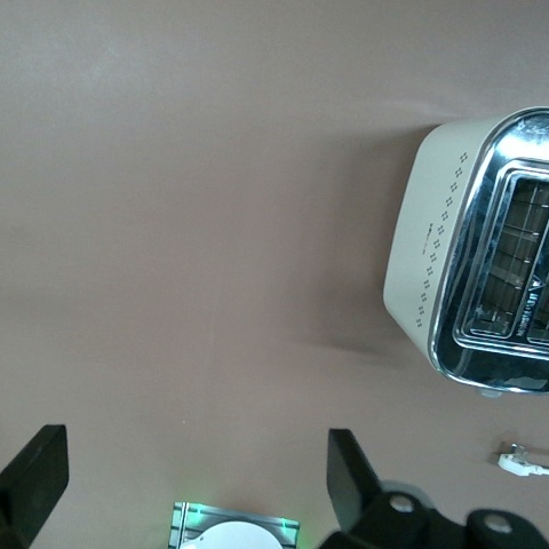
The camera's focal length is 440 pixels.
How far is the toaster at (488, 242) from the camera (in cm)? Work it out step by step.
Real size ≈ 24.8 cm
Opposite edges: (488, 119), (488, 392)
Apparent size = 392 − 119 = 273 px
Distance = focal length × real size / apparent size = 440 × 24.8 / 273 = 40.0 cm
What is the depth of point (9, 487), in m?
0.113
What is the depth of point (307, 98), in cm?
51.8
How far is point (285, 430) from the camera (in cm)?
63.8
